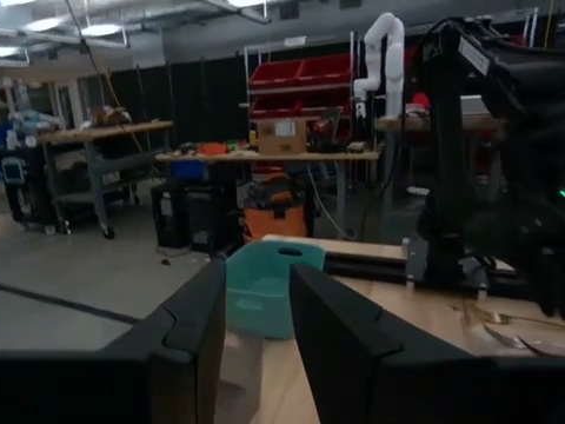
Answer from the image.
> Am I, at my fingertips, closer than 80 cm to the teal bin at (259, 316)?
yes
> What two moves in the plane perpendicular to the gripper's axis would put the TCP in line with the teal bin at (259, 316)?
right: 3.1 cm, down: 26.2 cm
